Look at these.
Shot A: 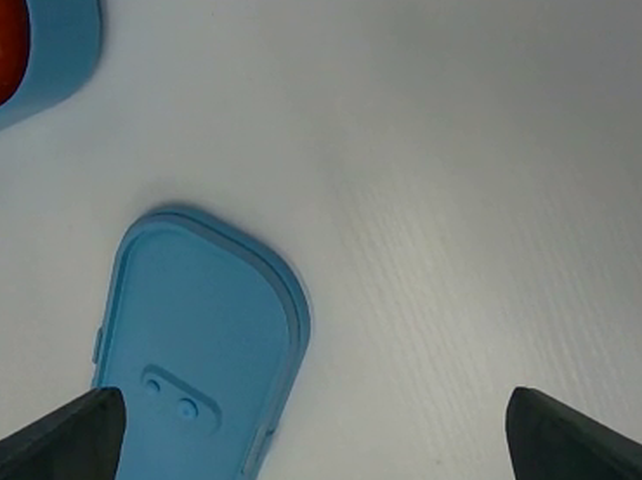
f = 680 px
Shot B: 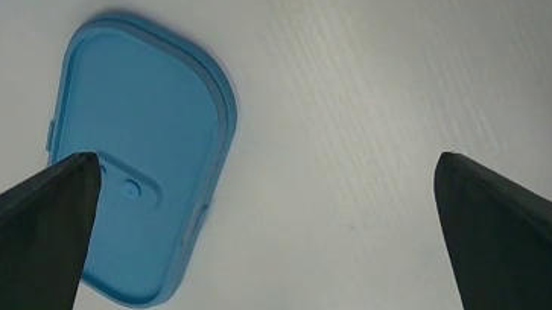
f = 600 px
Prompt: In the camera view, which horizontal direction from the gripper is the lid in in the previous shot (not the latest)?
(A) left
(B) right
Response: A

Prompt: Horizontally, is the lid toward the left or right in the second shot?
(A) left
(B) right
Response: A

